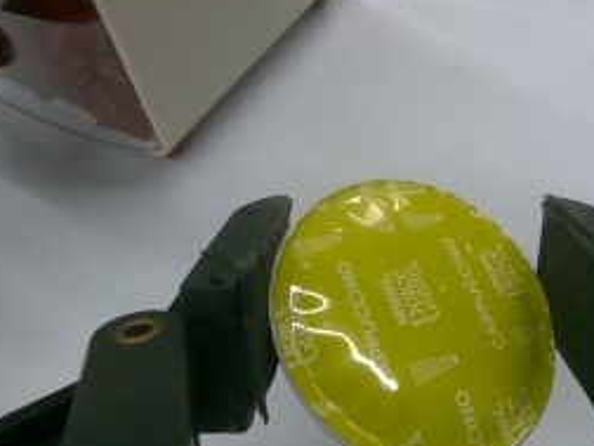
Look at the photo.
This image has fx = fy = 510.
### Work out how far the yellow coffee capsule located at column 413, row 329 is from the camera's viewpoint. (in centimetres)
8.4

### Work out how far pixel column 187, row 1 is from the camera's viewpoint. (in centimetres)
18.2

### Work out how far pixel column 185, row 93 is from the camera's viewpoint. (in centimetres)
20.4

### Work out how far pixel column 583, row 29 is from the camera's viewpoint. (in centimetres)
25.9

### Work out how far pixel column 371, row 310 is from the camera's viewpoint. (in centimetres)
8.6

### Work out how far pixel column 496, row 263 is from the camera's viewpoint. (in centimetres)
9.0

